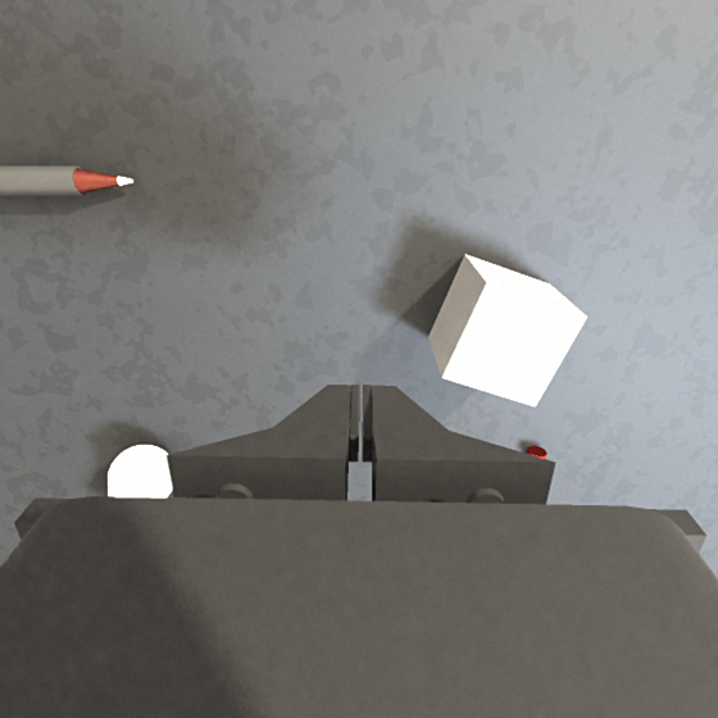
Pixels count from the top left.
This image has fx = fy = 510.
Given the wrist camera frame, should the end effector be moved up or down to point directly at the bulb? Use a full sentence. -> For pointing at the bulb, the required shift in the wrist image is down.
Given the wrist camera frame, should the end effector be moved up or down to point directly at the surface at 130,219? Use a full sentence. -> For pointing at the surface at 130,219, the required shift in the wrist image is up.
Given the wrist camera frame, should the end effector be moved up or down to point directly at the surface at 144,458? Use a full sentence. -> For pointing at the surface at 144,458, the required shift in the wrist image is down.
